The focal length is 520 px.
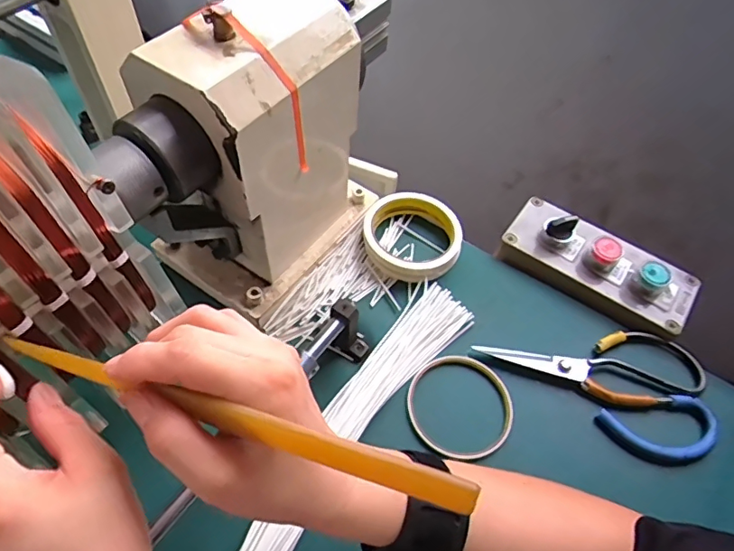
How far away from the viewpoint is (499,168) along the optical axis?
1.345 meters

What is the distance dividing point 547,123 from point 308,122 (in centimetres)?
77.9

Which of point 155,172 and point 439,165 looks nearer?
point 155,172

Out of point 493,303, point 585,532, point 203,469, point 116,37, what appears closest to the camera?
point 203,469

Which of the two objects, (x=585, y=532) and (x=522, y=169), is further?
(x=522, y=169)

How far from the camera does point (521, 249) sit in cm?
49.9

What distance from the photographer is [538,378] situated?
43.2 centimetres

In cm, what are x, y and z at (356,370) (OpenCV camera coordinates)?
(-0.9, 7.9, 42.7)

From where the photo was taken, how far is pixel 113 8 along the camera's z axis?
0.397 m

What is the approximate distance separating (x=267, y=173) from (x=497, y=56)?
0.740 meters

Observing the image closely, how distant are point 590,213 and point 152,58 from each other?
129.8 cm

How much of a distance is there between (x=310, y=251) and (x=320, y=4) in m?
0.205

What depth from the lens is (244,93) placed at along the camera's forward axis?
0.312 metres

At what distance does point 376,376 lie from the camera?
0.417 meters

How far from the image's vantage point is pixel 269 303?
1.453 ft

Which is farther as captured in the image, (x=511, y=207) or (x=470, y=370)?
(x=511, y=207)

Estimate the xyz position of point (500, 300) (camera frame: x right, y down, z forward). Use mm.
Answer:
(130, 24, 502)

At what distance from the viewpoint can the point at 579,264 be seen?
49.3cm

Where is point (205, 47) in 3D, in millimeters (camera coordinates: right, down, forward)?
(-100, -141, 319)

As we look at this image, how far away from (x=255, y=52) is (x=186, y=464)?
0.240 metres

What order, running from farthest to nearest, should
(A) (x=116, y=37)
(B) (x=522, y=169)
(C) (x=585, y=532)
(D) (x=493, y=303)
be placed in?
(B) (x=522, y=169) > (D) (x=493, y=303) > (A) (x=116, y=37) > (C) (x=585, y=532)

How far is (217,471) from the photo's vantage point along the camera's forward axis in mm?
209

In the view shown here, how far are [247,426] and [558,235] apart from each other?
383 mm
